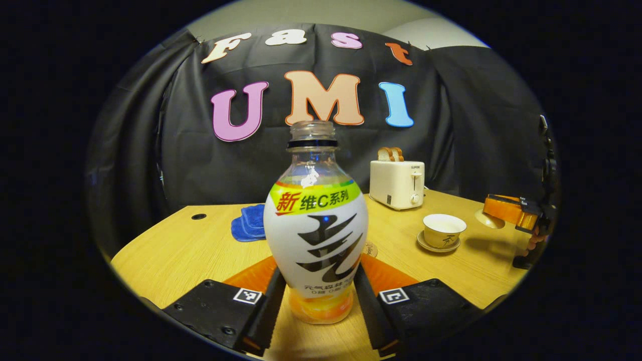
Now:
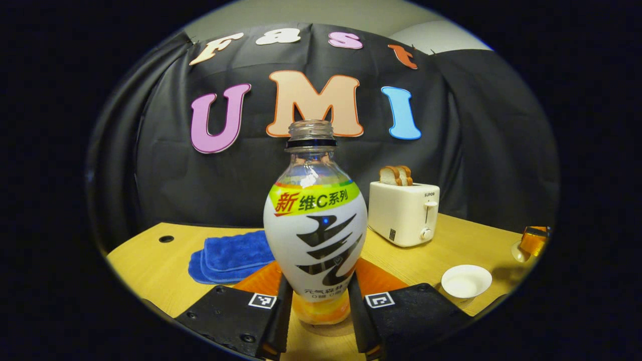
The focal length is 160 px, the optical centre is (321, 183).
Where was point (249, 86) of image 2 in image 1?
[266, 84]
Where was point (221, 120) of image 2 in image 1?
[243, 112]
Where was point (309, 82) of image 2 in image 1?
[317, 80]
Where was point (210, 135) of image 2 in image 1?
[233, 125]
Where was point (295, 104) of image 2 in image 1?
[307, 99]
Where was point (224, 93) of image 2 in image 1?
[244, 89]
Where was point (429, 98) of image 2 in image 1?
[422, 90]
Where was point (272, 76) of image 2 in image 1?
[286, 75]
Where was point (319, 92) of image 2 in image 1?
[326, 88]
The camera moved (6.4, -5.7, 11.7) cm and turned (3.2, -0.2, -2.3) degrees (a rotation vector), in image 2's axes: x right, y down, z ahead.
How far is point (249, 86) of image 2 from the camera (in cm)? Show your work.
Match in image 1: (266, 84)
Lens distortion: too large to triangulate
Depth by eye ≈ 55.5 cm
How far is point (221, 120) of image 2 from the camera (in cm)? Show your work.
Match in image 1: (243, 112)
Lens distortion: too large to triangulate
Depth by eye ≈ 58.0 cm
